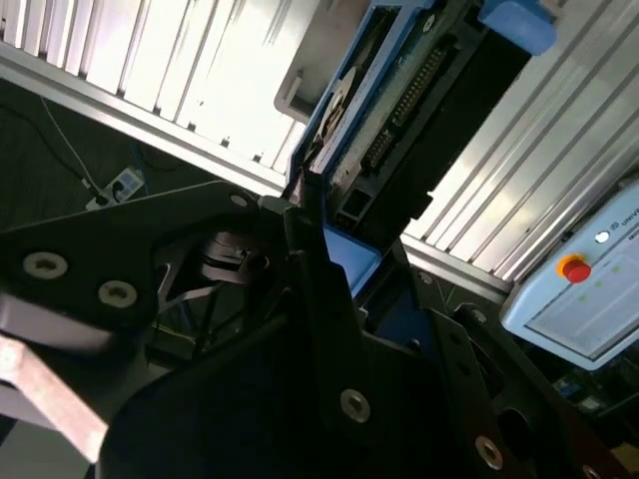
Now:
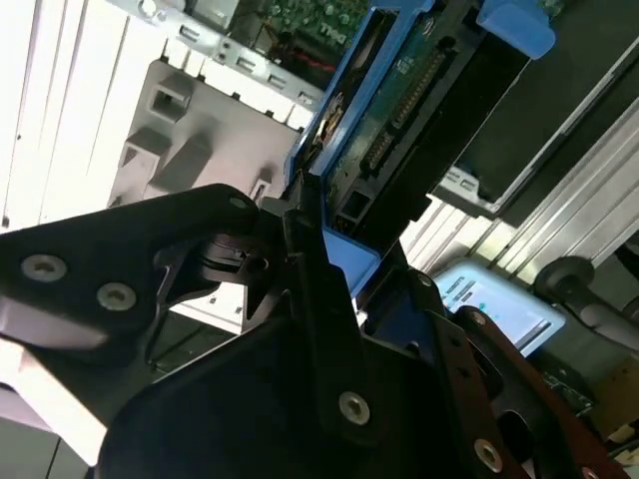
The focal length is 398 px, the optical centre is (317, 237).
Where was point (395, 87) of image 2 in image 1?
moved
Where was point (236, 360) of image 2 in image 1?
on the gripper
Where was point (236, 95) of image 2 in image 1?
out of view
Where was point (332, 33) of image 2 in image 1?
out of view
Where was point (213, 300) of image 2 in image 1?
hidden
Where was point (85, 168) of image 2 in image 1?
[264, 34]
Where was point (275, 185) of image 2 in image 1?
hidden
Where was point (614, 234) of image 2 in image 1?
out of view
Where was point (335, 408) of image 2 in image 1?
on the gripper
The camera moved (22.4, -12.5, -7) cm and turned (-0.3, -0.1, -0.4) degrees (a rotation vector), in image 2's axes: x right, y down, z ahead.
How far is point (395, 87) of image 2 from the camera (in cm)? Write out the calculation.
Same point in image 1: it moved, so can't triangulate
Depth by eye: about 12.3 cm
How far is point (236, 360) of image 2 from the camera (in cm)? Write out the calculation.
Same point in image 1: it moves with the camera, so can't triangulate
Depth by eye: about 7.0 cm
